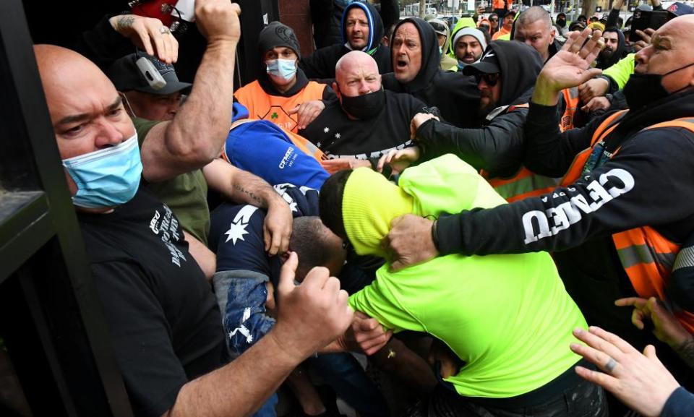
Question: Figure out whether the black baseball cap @ [138, 81] or the black face mask @ [364, 105] is nearer the camera. Reply in plain English.
Answer: Between the black face mask @ [364, 105] and the black baseball cap @ [138, 81], the one more in the foreground is the black baseball cap.

Question: Compute the norm of the vector from the black face mask @ [364, 105] to the blue surgical face mask @ [106, 175]. (in centimeters) Roughly is fine. Reply in plain English.
Answer: Measured point to point, the black face mask @ [364, 105] and the blue surgical face mask @ [106, 175] are 145 centimeters apart.

Question: I'd like the distance from the camera to the blue surgical face mask @ [106, 175]. (in centimeters) Roughly is fine. Reply in plain English.
Answer: The distance between the lens and the blue surgical face mask @ [106, 175] is 119 centimeters.

